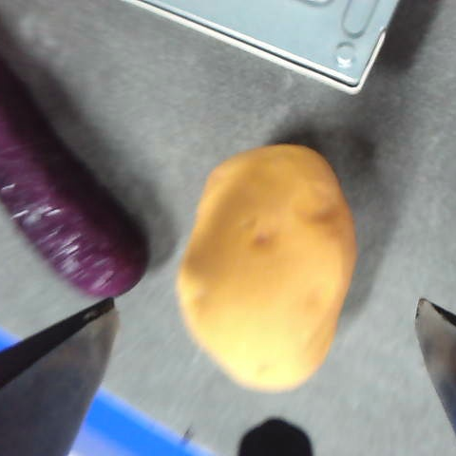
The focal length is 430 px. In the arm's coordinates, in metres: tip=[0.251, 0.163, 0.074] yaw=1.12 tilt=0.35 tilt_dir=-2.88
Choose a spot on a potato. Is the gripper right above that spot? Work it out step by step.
Potato: pixel (269, 263)
Where the gripper would land: (272, 304)
Offset right in the picture ≈ -0.002 m
Offset up in the picture ≈ 0.013 m
Picture right, in the arm's axes = (cos(yaw), sin(yaw)) = (cos(1.12), sin(1.12)) = (0.436, 0.900)
Picture up, in the arm's axes = (-sin(yaw), cos(yaw)) = (-0.900, 0.436)
Move = offset right × picture right + offset up × picture up = -0.002 × (0.436, 0.900) + 0.013 × (-0.900, 0.436) = (-0.013, 0.004) m
Target = tip + move = (0.251, 0.163) + (-0.013, 0.004) = (0.238, 0.167) m
Length of the move = √((-0.013)² + 0.004²) = 0.014 m
Lined up (within 0.02 m)? 0.014 < 0.02, so yes
